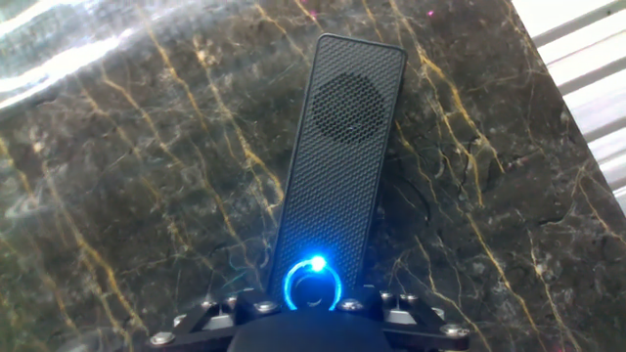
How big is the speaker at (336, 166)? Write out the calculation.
Actual size ≈ 15.2 cm
Opposite edges: (311, 286), (363, 40)
Size in the image = √((363 − 311)² + (286 − 40)²) = 251 px
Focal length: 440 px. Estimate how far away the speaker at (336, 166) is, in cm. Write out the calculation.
Distance = focal length × actual size / size in the image = 440 × 15.2 / 251 = 26.6 cm
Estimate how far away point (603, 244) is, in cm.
31.6
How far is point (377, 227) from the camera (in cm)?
32.7
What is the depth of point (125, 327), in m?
0.341
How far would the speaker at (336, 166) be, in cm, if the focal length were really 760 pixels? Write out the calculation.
Distance = focal length × actual size / size in the image = 760 × 15.2 / 251 = 46.0 cm
